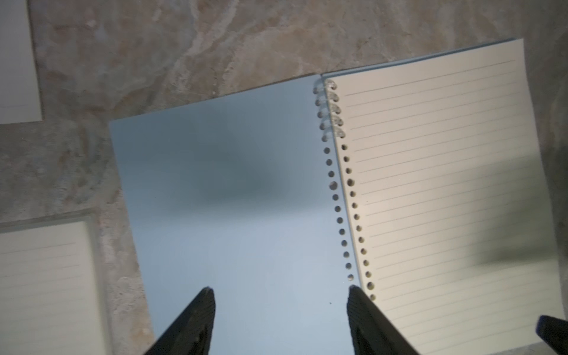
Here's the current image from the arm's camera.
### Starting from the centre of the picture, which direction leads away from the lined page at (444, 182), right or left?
Left

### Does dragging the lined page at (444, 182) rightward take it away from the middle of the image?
Yes

